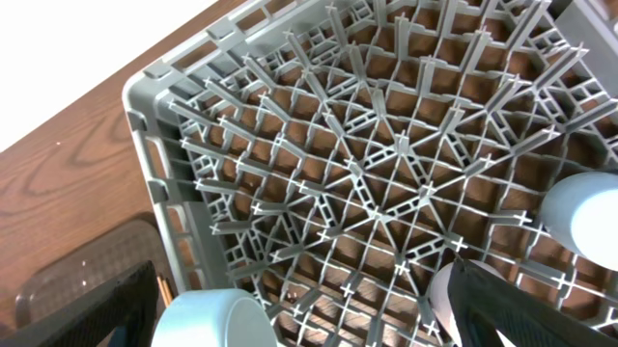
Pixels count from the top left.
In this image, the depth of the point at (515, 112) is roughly 12.9 in.
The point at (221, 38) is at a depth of 14.9 in.
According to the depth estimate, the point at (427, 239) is 13.6 in from the camera.
